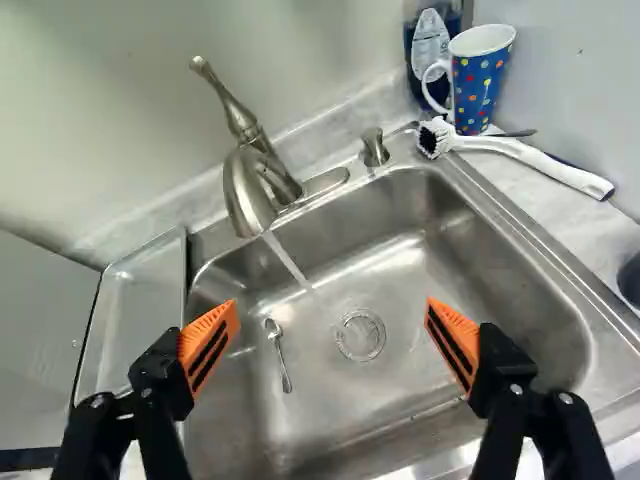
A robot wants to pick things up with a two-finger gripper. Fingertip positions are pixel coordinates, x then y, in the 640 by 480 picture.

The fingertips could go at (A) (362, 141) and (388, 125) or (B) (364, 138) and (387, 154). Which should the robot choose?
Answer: B

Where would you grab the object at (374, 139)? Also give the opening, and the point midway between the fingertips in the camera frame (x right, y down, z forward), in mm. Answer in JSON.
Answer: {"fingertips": [[359, 151], [390, 142]], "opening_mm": 61, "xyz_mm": [89, -202, 471]}

